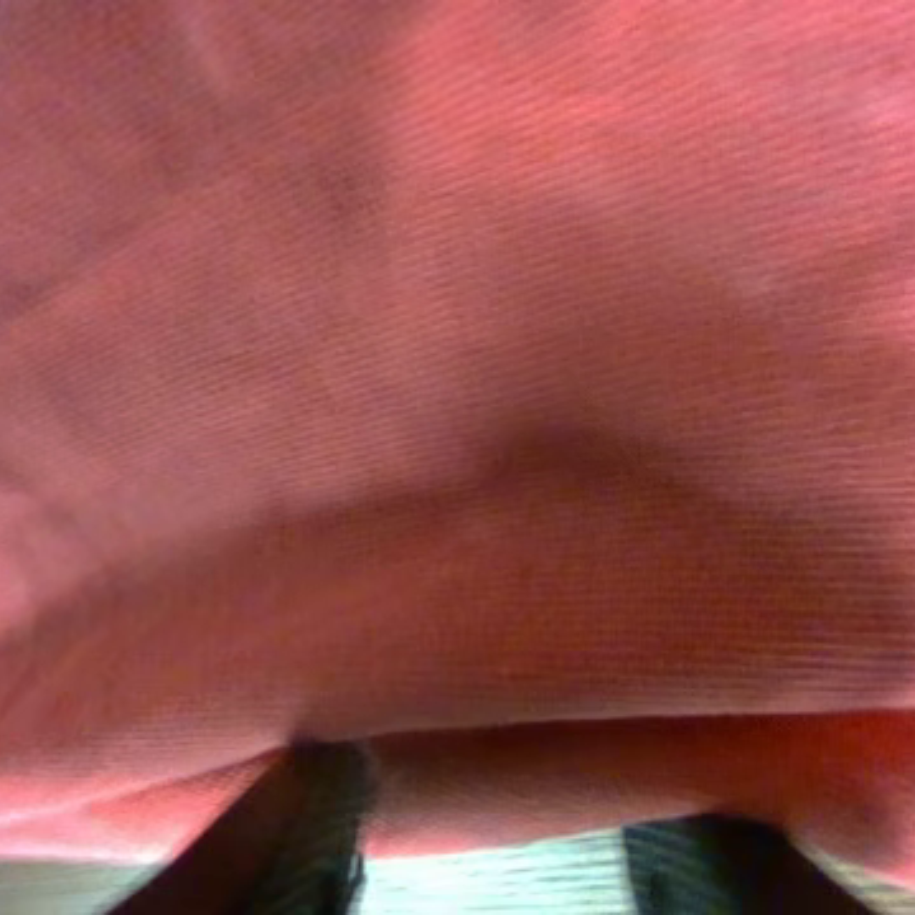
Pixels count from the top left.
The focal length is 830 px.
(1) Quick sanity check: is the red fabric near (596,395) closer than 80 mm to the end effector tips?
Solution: Yep
